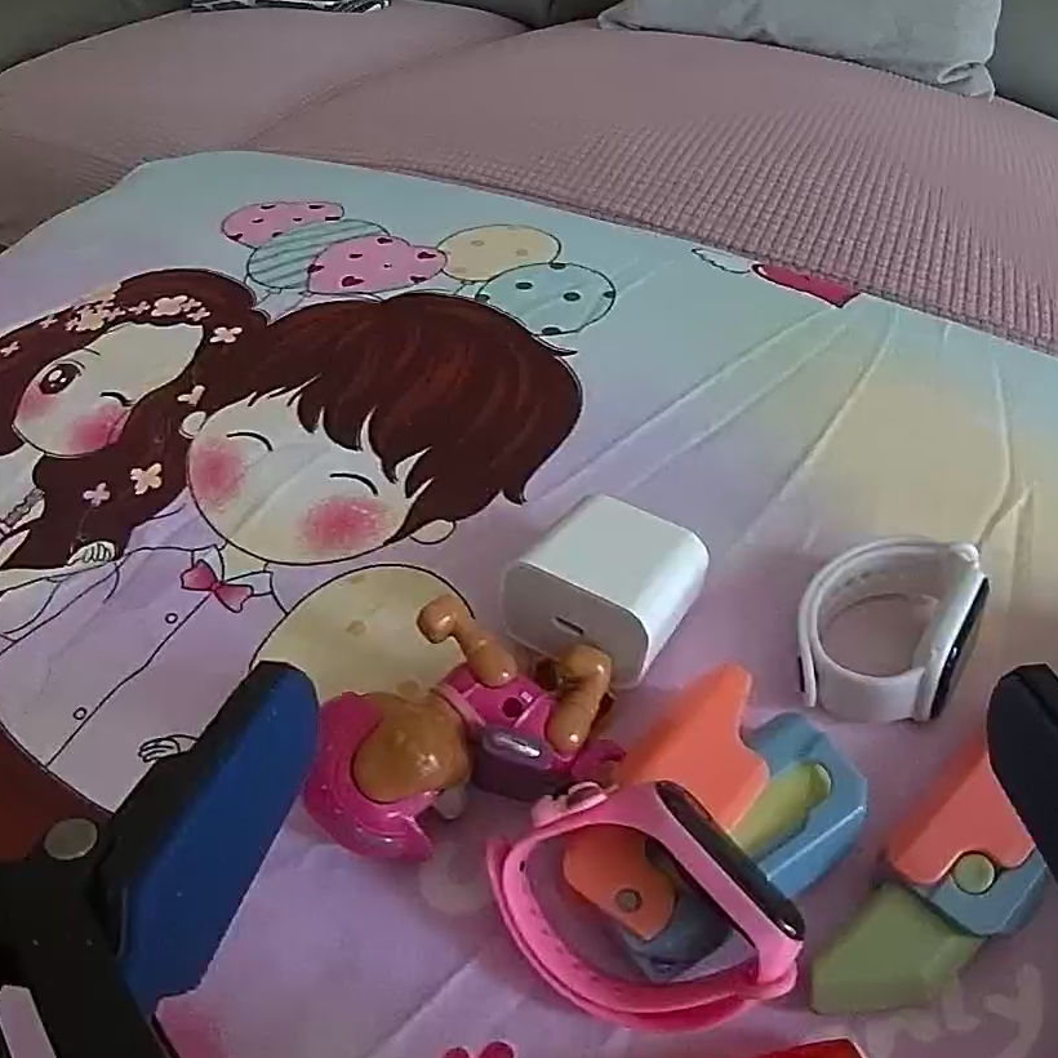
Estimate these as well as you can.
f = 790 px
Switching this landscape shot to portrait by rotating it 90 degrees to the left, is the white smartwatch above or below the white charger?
above
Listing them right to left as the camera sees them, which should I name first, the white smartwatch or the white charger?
the white smartwatch
